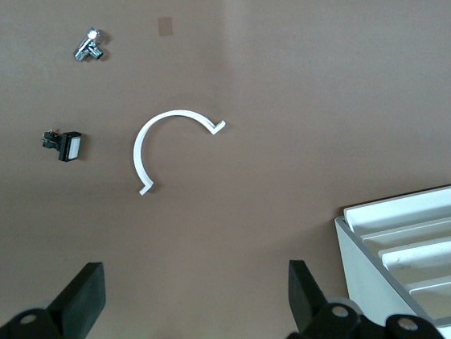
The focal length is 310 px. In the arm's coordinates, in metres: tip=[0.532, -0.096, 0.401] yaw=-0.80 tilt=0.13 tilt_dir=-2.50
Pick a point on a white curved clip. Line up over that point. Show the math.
White curved clip: pixel (212, 127)
Going straight down, the gripper lands at: (215, 135)
Error right in the picture ≈ -0.006 m
Error up in the picture ≈ 0.015 m
Picture right, in the arm's axes = (cos(yaw), sin(yaw)) = (cos(-0.80), sin(-0.80)) = (0.697, -0.717)
Picture up, in the arm's axes = (-sin(yaw), cos(yaw)) = (0.717, 0.697)
Move = error right * picture right + error up * picture up = -0.006 * (0.697, -0.717) + 0.015 * (0.717, 0.697) = (0.007, 0.015) m
Target = tip + move = (0.532, -0.096) + (0.007, 0.015) = (0.539, -0.081) m
Distance to move = sqrt(0.007^2 + 0.015^2) = 0.017 m
Lined up before moving (within 0.02 m)? 0.017 < 0.02, so yes
